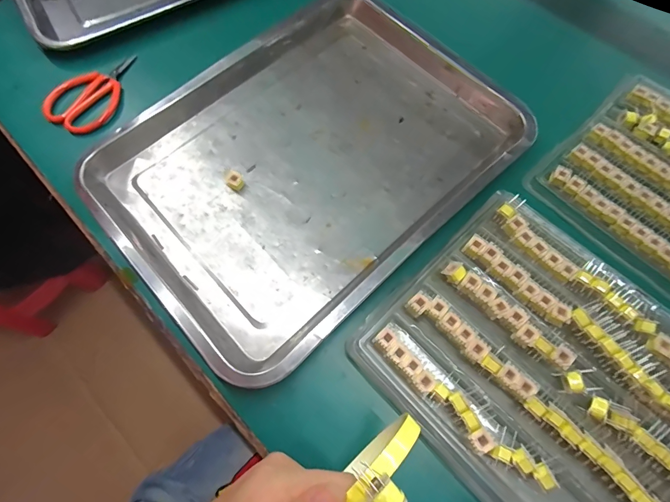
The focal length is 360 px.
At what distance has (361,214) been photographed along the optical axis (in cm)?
34.3

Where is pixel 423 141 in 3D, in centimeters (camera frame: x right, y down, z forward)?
(9.1, -11.4, 37.6)

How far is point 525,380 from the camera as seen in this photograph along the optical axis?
26.8 centimetres

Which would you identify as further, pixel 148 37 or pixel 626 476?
pixel 148 37

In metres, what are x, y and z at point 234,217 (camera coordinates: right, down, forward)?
(-0.097, -0.031, 0.336)

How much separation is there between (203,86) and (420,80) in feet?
0.778

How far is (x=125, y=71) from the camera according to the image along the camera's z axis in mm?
396

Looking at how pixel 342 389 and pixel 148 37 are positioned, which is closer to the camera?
pixel 342 389

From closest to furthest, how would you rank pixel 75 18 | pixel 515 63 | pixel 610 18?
pixel 75 18
pixel 610 18
pixel 515 63

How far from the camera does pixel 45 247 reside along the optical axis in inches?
34.04

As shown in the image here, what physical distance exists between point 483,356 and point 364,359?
8.9 cm

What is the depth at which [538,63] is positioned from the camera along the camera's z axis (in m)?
0.691

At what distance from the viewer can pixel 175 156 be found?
0.360 meters

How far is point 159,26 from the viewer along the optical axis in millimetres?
409

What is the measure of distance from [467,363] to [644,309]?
14.8 centimetres

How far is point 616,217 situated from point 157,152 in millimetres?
443

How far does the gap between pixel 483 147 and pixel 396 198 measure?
11.1cm

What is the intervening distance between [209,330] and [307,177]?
171 millimetres

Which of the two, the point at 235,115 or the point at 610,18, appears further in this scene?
the point at 610,18

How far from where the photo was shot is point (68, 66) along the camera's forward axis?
1.264 feet

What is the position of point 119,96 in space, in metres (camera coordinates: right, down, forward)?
(-0.237, -0.170, 0.383)

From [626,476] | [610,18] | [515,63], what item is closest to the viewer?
[626,476]

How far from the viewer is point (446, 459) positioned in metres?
0.265
